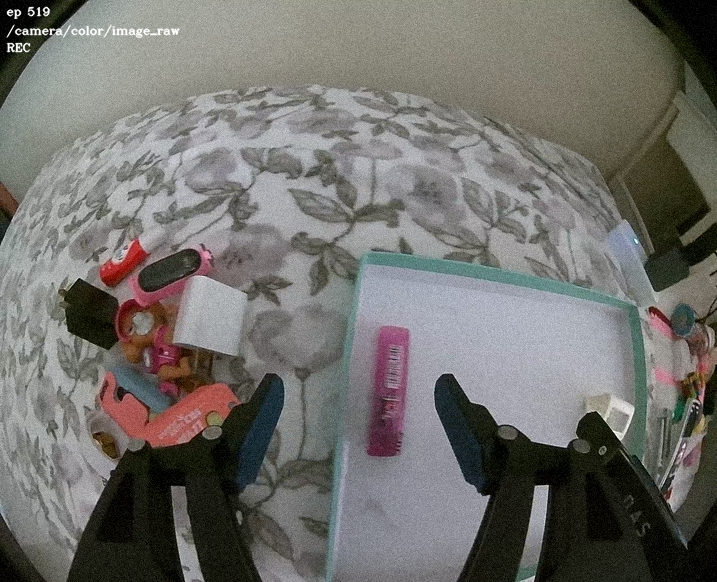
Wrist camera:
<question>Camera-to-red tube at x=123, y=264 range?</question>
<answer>It's 0.172 metres away.</answer>
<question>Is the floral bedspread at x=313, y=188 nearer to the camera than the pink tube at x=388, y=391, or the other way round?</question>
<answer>The pink tube, by the look of it.</answer>
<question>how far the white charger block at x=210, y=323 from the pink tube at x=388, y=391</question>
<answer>Just about 0.114 metres.</answer>
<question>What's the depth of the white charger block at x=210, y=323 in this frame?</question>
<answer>The depth is 0.147 metres.</answer>
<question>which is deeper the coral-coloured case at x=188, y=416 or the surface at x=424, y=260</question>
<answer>I think the surface at x=424, y=260.</answer>
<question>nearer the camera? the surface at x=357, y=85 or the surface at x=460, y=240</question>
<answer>The nearer one is the surface at x=460, y=240.</answer>
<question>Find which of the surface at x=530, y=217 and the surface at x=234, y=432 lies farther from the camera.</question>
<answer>The surface at x=530, y=217, it's more distant.</answer>
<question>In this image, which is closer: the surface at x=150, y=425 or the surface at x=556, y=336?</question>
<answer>The surface at x=150, y=425 is in front.</answer>
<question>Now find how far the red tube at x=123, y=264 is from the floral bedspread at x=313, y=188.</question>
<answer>Around 0.185 metres.</answer>
